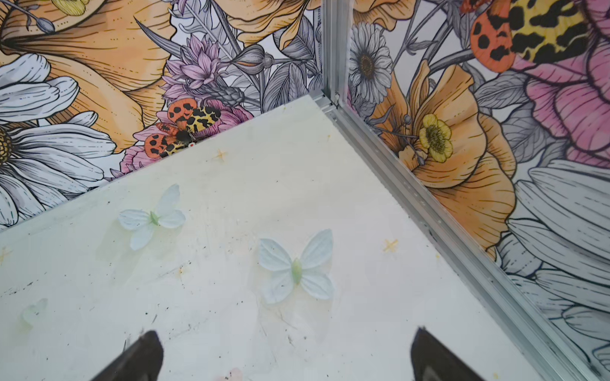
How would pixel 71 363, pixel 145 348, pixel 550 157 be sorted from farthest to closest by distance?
pixel 71 363 > pixel 550 157 > pixel 145 348

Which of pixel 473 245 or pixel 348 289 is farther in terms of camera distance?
pixel 473 245

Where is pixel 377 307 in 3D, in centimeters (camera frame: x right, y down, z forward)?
(8.1, 12.5, 29.3)

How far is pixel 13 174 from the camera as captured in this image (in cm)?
36.5

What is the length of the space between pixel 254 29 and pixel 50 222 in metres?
0.448

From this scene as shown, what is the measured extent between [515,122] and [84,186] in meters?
0.637

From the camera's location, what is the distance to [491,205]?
0.331 meters

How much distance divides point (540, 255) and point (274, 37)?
0.451m

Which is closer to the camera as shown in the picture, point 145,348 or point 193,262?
point 145,348

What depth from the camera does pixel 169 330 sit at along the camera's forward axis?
0.957ft

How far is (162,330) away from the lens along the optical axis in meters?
0.292

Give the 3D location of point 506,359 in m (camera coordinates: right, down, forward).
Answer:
(0.198, 0.156, 0.261)

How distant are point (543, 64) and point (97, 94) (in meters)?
0.519

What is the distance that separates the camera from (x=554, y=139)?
0.247m

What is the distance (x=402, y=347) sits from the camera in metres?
0.271

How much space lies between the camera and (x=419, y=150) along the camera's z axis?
404 mm

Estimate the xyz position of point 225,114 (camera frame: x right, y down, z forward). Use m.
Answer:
(-0.154, -0.135, 0.473)

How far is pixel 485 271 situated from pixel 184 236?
0.407 m

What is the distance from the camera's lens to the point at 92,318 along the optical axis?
30.4 centimetres

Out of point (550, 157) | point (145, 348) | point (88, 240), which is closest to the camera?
point (145, 348)

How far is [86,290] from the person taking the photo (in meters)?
0.324

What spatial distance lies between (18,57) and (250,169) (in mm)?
311
